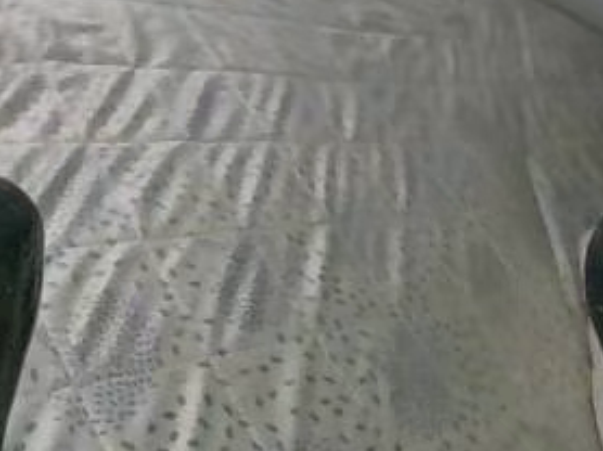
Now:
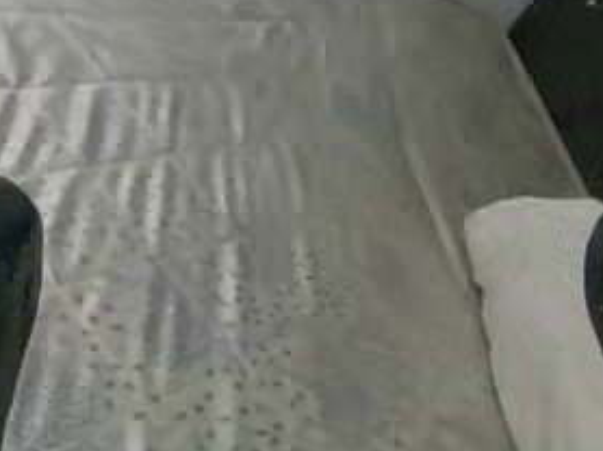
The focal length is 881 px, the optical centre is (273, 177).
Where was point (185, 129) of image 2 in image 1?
[294, 120]
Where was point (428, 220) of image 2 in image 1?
[542, 236]
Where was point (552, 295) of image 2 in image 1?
out of view
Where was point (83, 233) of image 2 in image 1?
[176, 197]
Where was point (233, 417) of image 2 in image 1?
[297, 382]
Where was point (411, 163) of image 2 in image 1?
[530, 180]
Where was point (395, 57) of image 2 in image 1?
[530, 80]
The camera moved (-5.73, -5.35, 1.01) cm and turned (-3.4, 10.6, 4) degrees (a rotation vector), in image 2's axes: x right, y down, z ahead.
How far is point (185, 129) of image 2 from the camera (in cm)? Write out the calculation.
Match in image 1: (294, 120)
Lens distortion: small
Without the rotation = (294, 120) rotated by (3.4, -10.6, -4) degrees = (124, 70)
Disparity in x = 124 - 185 = -61 px
Pixels from centre = 124 - 273 = -149 px
Depth = (focal length * move right - pixels from centre * move ahead) / disparity = (881 * (-5.73) - (-149) * 1.01) / (-61) = (-5048.13 - (-150.49)) / (-61) = -4897.64 / (-61) = 80.3 cm
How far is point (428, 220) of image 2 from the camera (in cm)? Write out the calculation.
Match in image 1: (542, 236)
Lens distortion: small
Without the rotation = (542, 236) rotated by (3.4, -10.6, -4) degrees = (373, 170)
Disparity in x = 373 - 428 = -55 px
Pixels from centre = 373 - 273 = 100 px
Depth = (focal length * move right - pixels from centre * move ahead) / disparity = (881 * (-5.73) - 100 * 1.01) / (-55) = (-5048.13 - 101) / (-55) = -5149.13 / (-55) = 93.6 cm
